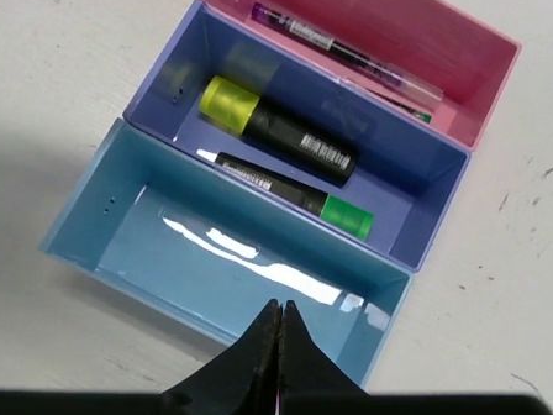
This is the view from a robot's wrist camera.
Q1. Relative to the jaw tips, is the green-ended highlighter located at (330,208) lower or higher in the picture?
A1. higher

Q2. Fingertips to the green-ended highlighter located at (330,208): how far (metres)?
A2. 0.158

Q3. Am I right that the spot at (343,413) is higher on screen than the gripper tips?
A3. no

